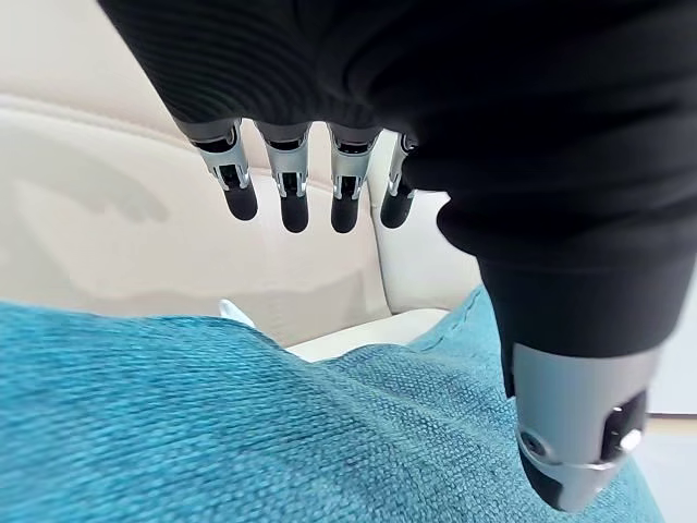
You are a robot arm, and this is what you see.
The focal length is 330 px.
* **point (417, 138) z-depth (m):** 0.062
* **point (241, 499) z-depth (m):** 0.079
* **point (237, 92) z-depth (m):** 0.073
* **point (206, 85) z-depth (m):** 0.071
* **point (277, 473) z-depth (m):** 0.086
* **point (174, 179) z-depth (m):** 0.281
